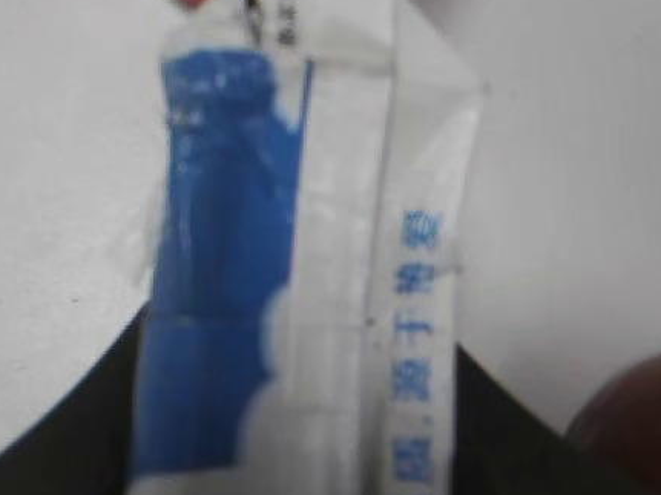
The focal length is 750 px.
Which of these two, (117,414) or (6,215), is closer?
(117,414)

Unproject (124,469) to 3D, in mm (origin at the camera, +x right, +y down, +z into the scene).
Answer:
(-21, 23, 79)

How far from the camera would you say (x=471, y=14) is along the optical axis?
0.529ft

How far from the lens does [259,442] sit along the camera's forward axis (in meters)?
0.070

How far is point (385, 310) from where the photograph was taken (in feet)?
0.259

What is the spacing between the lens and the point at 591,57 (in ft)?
0.524

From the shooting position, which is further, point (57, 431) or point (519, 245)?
point (519, 245)

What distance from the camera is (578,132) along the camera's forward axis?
0.157 meters

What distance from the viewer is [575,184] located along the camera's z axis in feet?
0.507

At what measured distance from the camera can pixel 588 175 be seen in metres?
0.155

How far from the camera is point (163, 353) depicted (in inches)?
2.77

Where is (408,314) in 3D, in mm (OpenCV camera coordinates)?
(8, 7, 80)

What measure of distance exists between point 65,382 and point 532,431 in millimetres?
93

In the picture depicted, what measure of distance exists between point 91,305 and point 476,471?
9.2 centimetres

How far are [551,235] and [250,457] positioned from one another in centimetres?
10.0

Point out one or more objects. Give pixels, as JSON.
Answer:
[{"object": "milk", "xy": [302, 327]}]

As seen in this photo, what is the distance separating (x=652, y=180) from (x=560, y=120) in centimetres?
2.2
